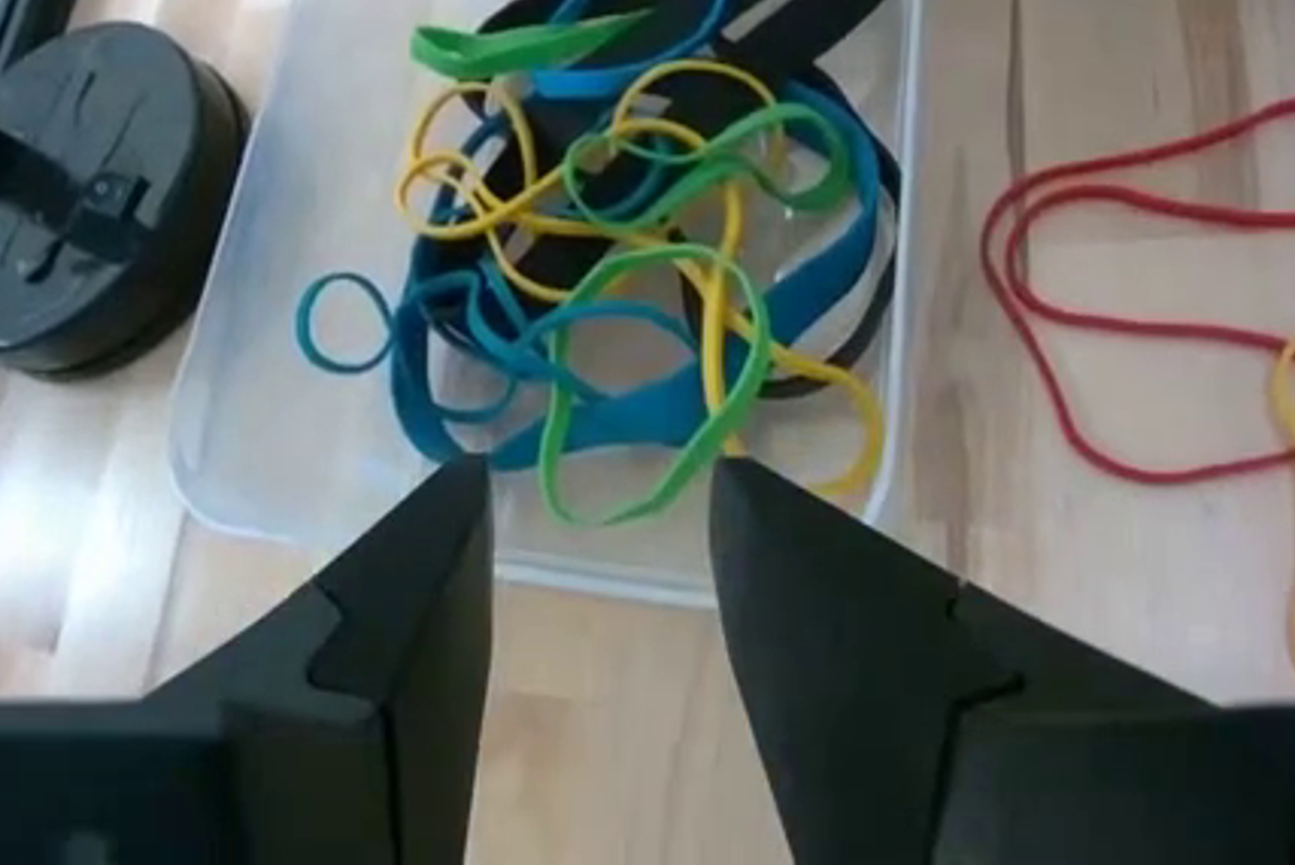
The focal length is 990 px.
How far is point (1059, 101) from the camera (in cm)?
22.7
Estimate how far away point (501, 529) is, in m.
0.248
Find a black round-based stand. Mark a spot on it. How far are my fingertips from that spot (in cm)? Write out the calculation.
Where the fingertips would meet: pixel (606, 500), depth: about 11.0 cm
Black round-based stand: pixel (113, 101), depth: about 32.9 cm
Forward = object depth - fingertip depth = 32.9 - 11.0 = 21.9 cm
Right of the fingertips: about -14.5 cm
Down from the fingertips: about -9.5 cm
Total distance = sqrt(forward^2 + right^2 + down^2) = sqrt(21.9^2 + (-14.5)^2 + (-9.5)^2) = 27.9 cm
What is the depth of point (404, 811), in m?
0.062
